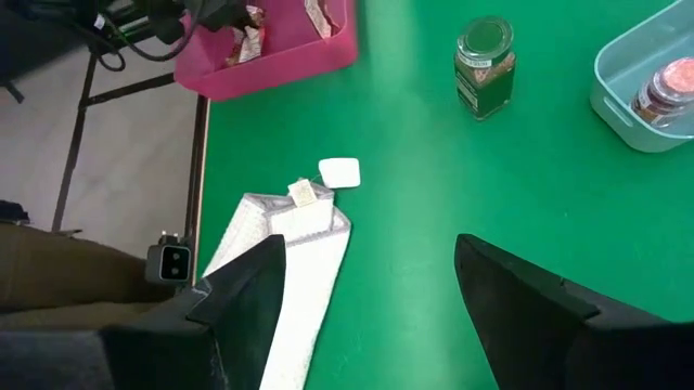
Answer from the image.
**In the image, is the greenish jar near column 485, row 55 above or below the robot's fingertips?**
above

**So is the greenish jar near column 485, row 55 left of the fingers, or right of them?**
right

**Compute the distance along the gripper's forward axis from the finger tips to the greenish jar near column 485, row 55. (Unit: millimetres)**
218

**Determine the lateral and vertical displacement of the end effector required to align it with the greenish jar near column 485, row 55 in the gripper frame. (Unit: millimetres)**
right: 106 and up: 59

